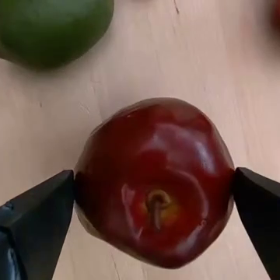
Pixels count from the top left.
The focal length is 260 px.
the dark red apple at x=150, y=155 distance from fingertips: 2 cm
